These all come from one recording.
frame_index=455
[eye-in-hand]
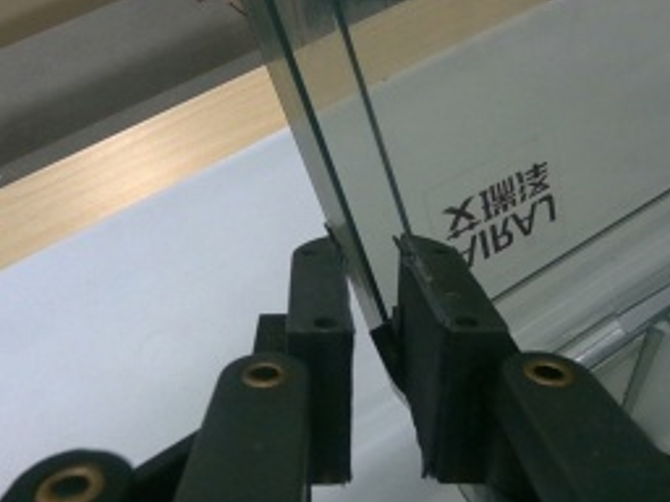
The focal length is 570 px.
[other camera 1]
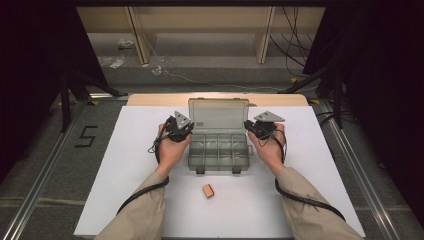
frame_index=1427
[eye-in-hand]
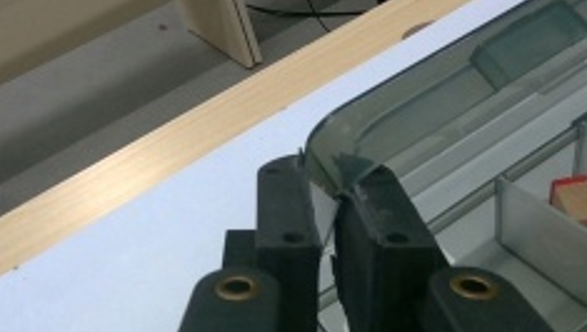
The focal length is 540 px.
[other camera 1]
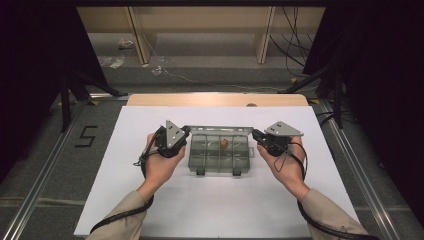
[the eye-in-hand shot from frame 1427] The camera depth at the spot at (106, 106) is 191.3 cm.
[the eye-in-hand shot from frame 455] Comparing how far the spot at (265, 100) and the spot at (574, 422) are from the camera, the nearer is the spot at (574, 422).
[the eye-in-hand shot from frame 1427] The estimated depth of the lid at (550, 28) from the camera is 11.4 cm.
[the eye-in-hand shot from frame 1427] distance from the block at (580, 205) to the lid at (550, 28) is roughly 12.0 cm
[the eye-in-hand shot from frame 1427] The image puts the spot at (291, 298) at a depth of 7.9 cm.
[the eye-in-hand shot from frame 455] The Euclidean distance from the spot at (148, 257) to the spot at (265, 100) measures 13.6 cm.
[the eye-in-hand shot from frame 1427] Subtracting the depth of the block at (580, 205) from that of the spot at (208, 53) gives 181.6 cm.
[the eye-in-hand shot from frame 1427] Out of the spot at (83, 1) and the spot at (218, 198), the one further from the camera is the spot at (83, 1).
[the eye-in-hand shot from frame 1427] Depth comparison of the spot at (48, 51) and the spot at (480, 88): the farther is the spot at (48, 51).
